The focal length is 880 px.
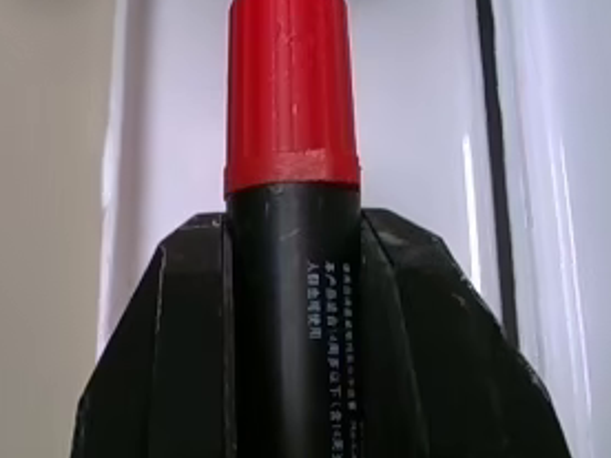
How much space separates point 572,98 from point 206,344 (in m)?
0.125

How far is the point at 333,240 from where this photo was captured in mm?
118

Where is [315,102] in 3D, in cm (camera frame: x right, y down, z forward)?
(0.1, -1.8, 12.4)

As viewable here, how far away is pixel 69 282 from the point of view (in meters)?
0.194

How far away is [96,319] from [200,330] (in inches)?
3.92

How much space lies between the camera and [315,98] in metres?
0.124

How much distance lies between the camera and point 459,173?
0.201m

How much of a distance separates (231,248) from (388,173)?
9.1 cm

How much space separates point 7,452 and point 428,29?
0.446ft

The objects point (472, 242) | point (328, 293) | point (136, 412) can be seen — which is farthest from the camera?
point (472, 242)

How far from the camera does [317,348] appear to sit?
112 millimetres

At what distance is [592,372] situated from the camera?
0.181m

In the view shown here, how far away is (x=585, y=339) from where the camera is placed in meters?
0.183

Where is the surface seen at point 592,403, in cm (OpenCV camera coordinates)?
(5.6, 3.4, 18.0)

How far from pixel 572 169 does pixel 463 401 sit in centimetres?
11.2

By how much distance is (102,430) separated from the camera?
8.9cm

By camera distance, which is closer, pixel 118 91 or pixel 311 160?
pixel 311 160

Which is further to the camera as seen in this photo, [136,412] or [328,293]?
[328,293]

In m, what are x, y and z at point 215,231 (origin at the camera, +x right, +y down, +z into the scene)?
(-0.012, 0.000, 0.117)

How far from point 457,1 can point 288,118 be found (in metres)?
0.106

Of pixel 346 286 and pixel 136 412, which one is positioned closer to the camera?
pixel 136 412

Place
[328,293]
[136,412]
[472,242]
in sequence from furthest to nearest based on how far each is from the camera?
[472,242] > [328,293] > [136,412]

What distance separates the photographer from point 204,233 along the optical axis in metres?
0.117
